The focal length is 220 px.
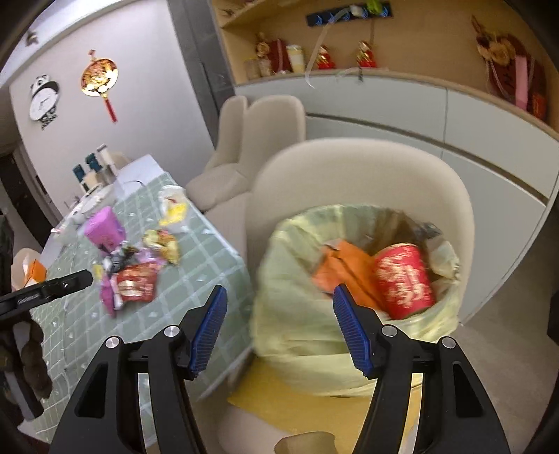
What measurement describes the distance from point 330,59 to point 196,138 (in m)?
1.638

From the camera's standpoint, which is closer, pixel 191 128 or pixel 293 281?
pixel 293 281

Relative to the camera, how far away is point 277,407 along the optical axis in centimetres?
33.5

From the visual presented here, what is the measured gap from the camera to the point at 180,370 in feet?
0.195

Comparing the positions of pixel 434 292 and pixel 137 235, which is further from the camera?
pixel 137 235

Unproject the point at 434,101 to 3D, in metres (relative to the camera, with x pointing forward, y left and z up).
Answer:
(0.423, -0.455, 0.396)

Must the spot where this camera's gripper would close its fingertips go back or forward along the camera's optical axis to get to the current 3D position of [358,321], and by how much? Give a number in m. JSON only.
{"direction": "back", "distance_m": 0.046}

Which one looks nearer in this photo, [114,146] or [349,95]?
[349,95]

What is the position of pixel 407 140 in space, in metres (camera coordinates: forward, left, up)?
(0.591, -0.431, 0.319)

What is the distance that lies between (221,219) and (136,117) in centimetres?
156.9

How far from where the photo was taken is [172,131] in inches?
70.89

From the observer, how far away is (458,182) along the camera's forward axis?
0.223m

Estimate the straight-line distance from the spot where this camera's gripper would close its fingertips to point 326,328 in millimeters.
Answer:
61

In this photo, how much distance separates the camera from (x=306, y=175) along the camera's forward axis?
0.313 metres

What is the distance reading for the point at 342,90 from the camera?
660mm

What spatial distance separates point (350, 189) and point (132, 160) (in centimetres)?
217.6

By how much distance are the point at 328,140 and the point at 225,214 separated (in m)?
0.805

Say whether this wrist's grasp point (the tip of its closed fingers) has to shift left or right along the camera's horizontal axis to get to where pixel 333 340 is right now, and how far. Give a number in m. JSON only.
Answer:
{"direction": "right", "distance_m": 0.043}

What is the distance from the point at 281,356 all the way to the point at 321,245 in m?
0.168

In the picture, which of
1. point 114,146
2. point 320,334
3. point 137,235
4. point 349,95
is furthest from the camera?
point 114,146

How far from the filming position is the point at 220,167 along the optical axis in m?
1.397

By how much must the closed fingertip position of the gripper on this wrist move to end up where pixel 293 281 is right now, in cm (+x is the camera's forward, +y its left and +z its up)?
(5.5, -1.0, -0.4)

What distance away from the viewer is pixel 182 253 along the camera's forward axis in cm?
35.6

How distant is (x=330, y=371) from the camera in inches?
5.73

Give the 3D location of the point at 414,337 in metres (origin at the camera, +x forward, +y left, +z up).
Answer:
(0.132, -0.106, -0.081)

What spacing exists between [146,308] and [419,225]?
42.2 cm

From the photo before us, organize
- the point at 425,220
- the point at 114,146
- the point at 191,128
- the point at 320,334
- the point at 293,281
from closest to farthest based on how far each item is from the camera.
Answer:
the point at 320,334 → the point at 293,281 → the point at 425,220 → the point at 114,146 → the point at 191,128
